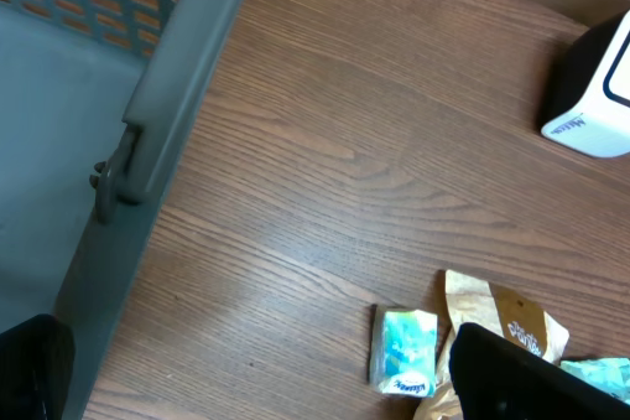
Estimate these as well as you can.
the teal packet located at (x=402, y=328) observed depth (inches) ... 14.0
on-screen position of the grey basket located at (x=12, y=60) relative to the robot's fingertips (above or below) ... above
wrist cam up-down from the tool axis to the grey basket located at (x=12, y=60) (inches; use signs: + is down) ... -1.1
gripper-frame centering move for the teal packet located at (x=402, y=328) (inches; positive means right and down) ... +5.1, +7.4
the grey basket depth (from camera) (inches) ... 13.7
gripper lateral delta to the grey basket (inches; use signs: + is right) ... -8.4
